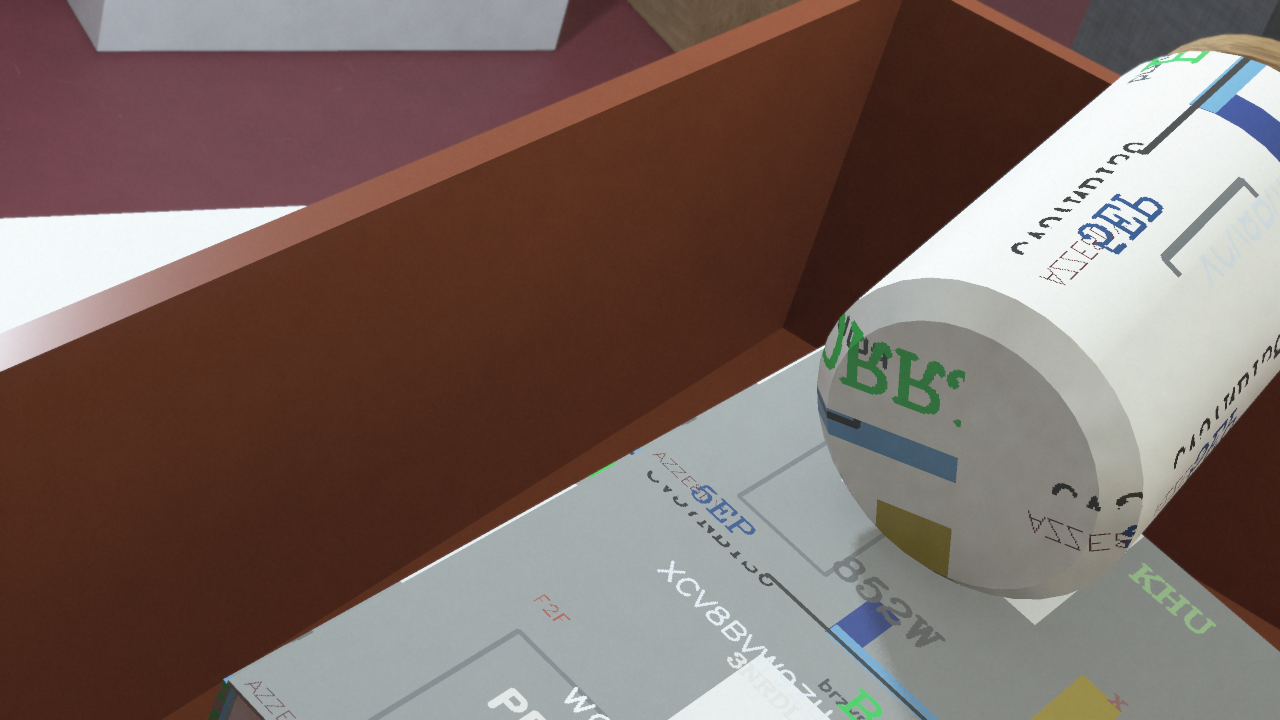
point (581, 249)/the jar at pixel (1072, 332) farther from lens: point (581, 249)
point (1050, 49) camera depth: 0.59 m
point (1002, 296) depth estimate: 0.41 m
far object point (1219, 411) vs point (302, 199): point (302, 199)
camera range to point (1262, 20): 2.10 m
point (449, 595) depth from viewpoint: 0.40 m
